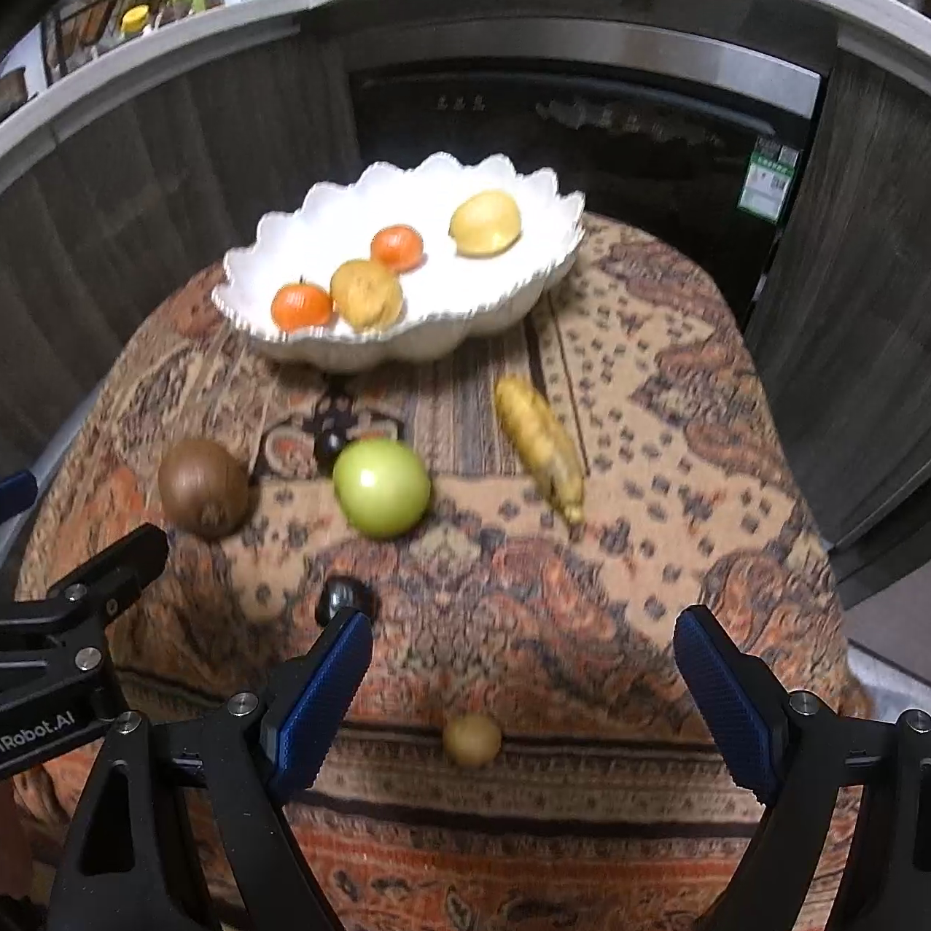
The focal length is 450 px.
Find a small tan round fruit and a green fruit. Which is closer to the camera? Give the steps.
Small tan round fruit: at (472, 737), depth ≈ 15.5 cm
Green fruit: at (379, 477), depth ≈ 19.8 cm
Depths: 15.5 < 19.8
Closer to the camera: small tan round fruit
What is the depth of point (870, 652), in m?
0.591
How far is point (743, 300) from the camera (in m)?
0.437
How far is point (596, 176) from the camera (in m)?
0.411
